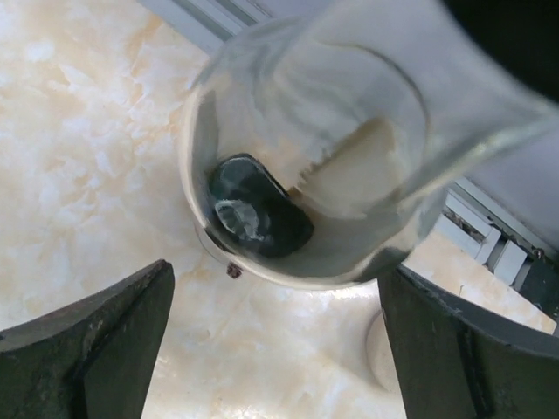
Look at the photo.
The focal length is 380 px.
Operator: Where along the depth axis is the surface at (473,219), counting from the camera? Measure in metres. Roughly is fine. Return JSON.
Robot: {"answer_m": 0.30}
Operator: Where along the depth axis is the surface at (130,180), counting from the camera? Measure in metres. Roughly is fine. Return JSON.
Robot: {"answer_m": 0.24}
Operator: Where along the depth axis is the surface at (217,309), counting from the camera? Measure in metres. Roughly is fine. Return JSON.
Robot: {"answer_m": 0.24}
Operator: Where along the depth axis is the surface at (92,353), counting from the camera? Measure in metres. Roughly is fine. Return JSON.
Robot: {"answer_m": 0.08}
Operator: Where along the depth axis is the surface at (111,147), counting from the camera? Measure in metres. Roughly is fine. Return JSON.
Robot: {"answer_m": 0.24}
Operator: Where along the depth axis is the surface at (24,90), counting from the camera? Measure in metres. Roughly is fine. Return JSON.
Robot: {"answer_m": 0.23}
